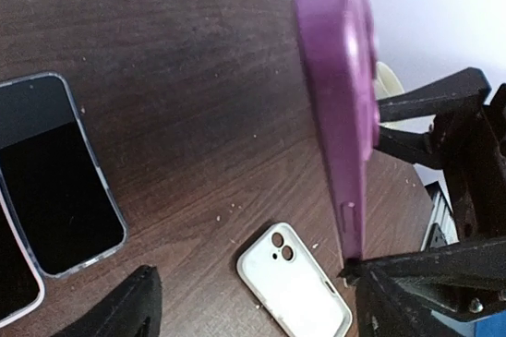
- how far in front of the tool tip is the phone near 278,267, along the approach
Roughly is fine.
- Approx. 14 centimeters.
- Is the phone near 278,267 on the left or right of the gripper as seen in the photo?
- Right.
